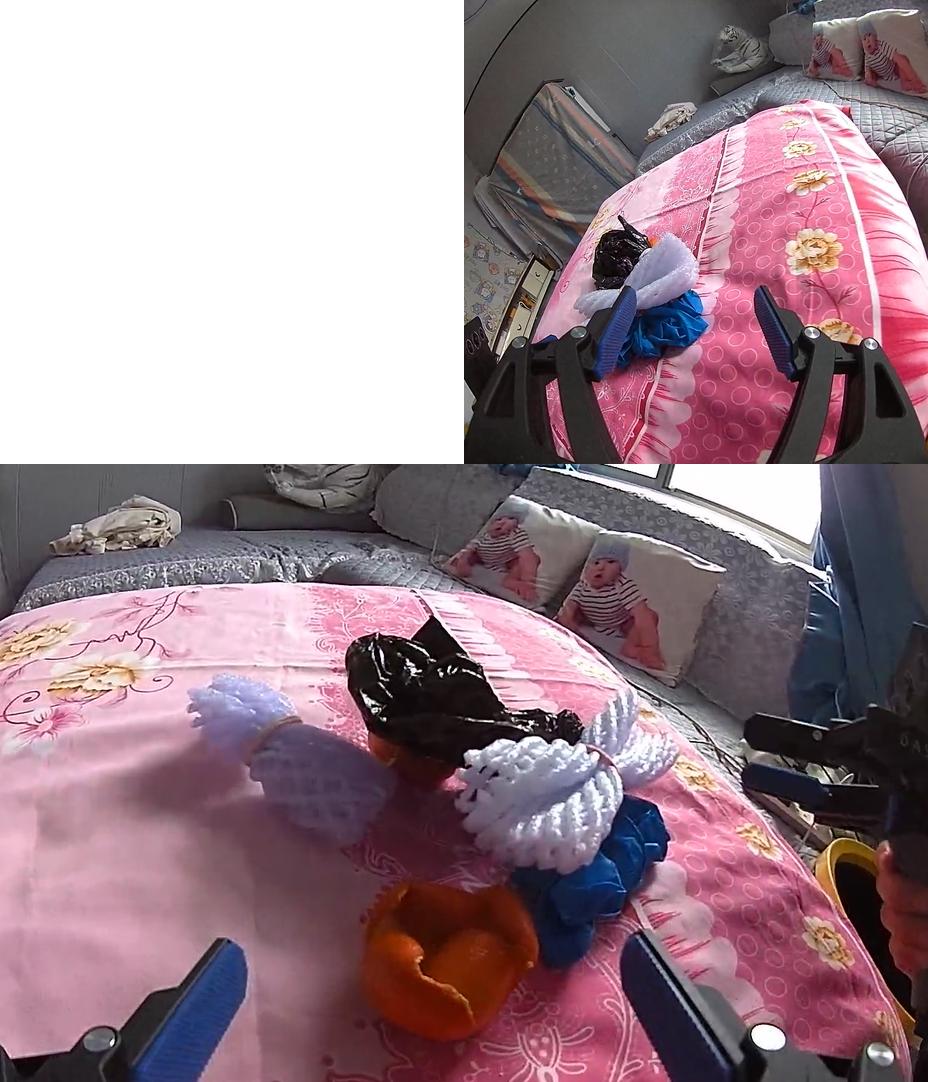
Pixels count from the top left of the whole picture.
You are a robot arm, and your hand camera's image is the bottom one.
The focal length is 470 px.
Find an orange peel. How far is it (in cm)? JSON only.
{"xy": [448, 970], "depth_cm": 13.5}
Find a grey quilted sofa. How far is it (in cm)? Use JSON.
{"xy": [295, 554], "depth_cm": 128.1}
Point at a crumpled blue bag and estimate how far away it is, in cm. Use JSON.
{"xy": [600, 877], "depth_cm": 18.2}
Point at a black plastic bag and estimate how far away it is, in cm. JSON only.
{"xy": [433, 697], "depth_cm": 20.9}
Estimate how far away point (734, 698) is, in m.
1.009
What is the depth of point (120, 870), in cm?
17.2
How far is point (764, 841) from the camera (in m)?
0.276
